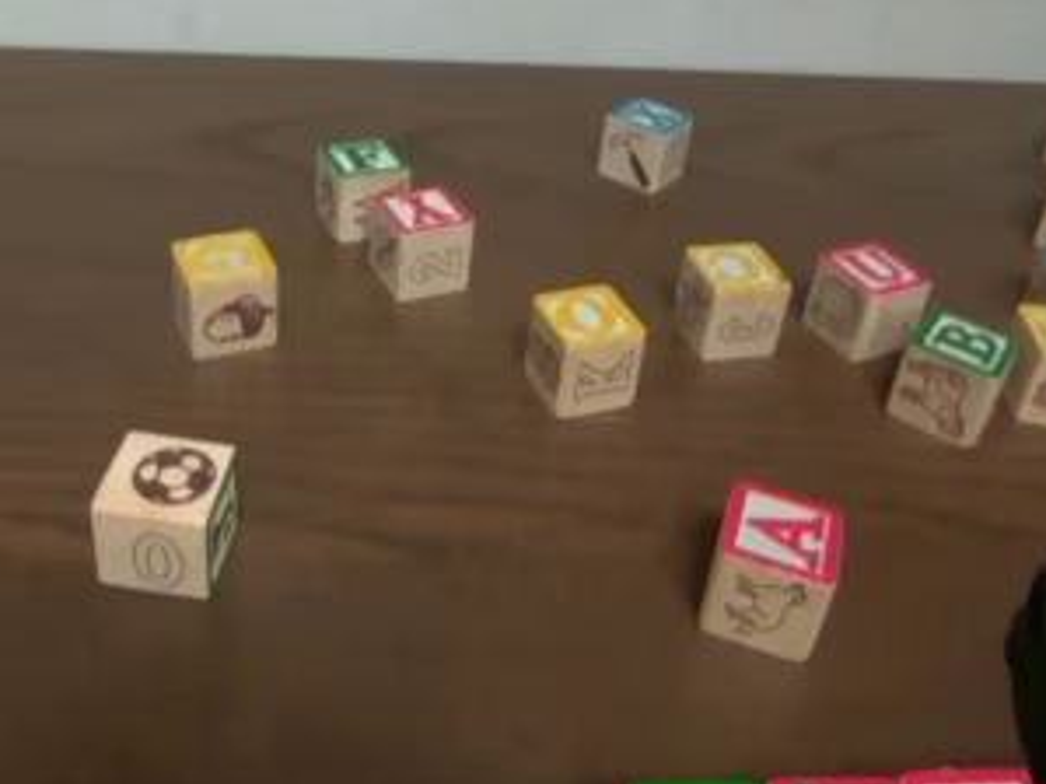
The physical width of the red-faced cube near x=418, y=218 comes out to 4.0 cm.
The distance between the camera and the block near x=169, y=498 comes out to 28.9 cm.
